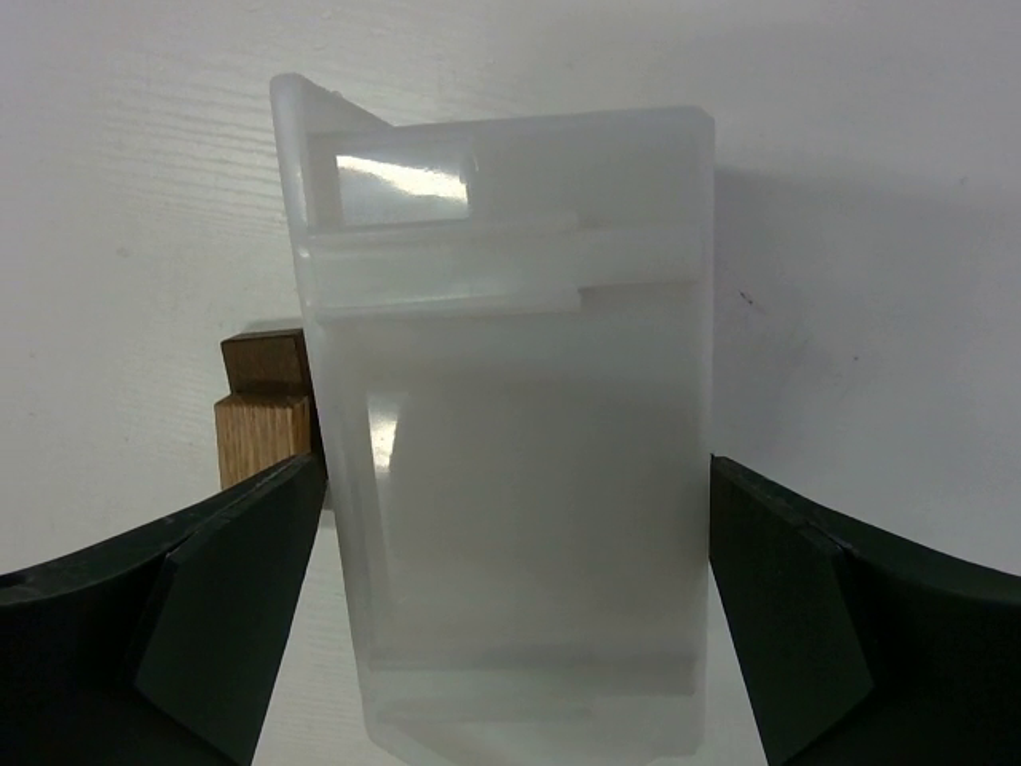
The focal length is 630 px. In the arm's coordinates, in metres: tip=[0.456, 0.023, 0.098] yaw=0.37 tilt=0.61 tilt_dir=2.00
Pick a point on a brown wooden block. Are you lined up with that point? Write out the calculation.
Brown wooden block: at (260, 430)
Going straight down, the gripper lands at: (505, 468)
Offset right in the image ≈ -0.090 m
Offset up in the image ≈ -0.013 m, after correcting for the viewing angle (in raw pixels, the point is above the landing spot)
Image right, in the arm's axes = (cos(yaw), sin(yaw)) = (cos(0.37), sin(0.37)) = (0.932, 0.362)
Image up, in the arm's axes = (-sin(yaw), cos(yaw)) = (-0.362, 0.932)
Move = offset right · image right + offset up · image up = -0.090 · (0.932, 0.362) + (-0.013) · (-0.362, 0.932) = (-0.079, -0.045) m
New position = tip + move = (0.456, 0.023) + (-0.079, -0.045) = (0.377, -0.022) m
Distance to move = √((-0.079)² + (-0.045)²) = 0.091 m
Lined up (within 0.02 m)? 0.091 ≥ 0.02, so no
